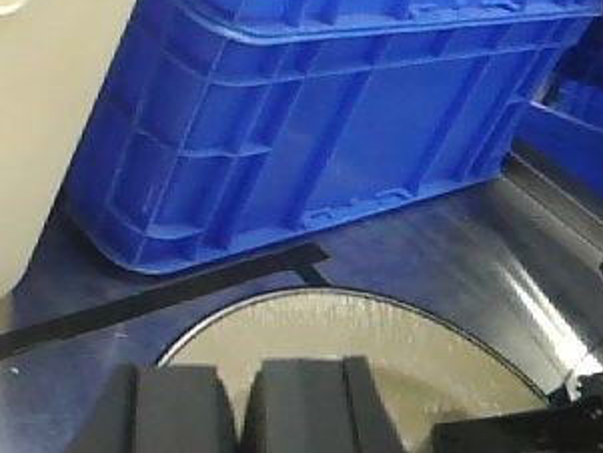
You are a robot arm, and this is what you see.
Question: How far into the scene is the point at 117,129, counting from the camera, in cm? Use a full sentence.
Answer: The camera is separated from the point at 117,129 by 51.3cm.

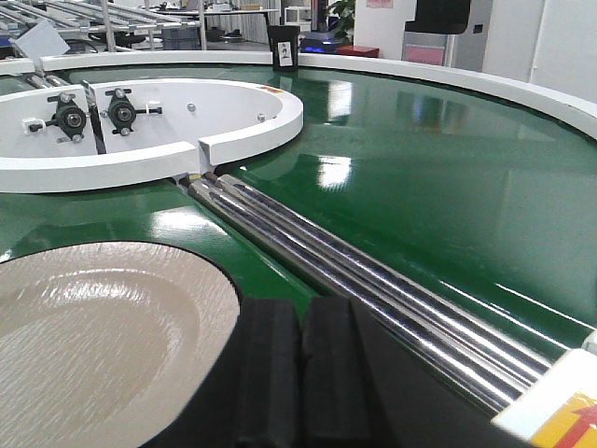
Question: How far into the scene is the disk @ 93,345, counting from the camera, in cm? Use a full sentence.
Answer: The camera is separated from the disk @ 93,345 by 30.7cm.

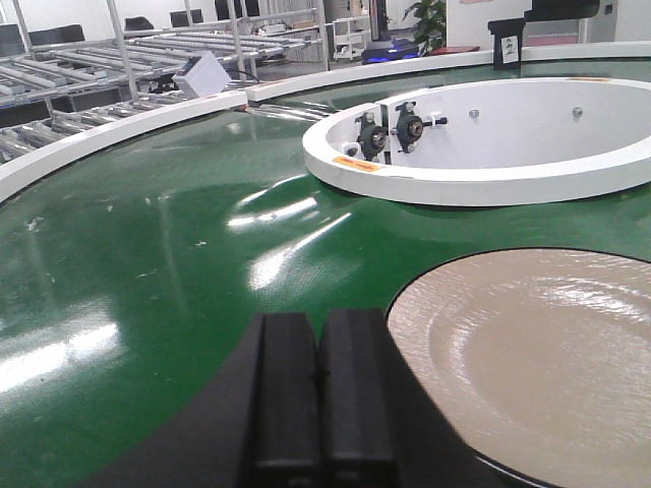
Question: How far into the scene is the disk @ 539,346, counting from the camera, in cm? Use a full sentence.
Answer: The camera is separated from the disk @ 539,346 by 30.9cm.

